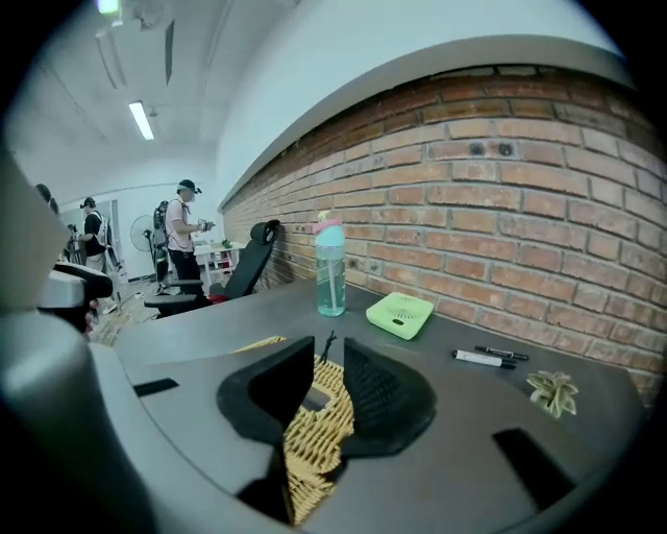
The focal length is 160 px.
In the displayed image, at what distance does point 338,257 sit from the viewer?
381 mm

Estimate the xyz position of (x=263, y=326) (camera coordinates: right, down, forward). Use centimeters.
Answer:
(-18.2, 16.3, 37.1)

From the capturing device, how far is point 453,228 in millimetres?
342

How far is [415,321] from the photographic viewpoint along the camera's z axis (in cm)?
33.3

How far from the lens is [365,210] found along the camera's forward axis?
52.9 cm

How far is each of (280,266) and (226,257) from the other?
1.060 meters

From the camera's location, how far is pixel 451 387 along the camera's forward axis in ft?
0.620

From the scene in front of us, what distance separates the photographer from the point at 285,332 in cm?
35.6

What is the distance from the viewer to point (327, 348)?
0.309m

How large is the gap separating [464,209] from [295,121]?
0.686 m

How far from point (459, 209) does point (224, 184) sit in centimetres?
271.4

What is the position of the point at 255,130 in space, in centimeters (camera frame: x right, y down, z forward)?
(-53.3, -91.2, 82.3)

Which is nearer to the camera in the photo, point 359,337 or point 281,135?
point 359,337

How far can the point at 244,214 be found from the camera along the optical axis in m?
1.695

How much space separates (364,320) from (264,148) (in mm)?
1001

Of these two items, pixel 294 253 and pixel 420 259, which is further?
pixel 294 253

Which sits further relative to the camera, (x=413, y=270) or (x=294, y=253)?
(x=294, y=253)

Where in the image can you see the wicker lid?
[313,439]
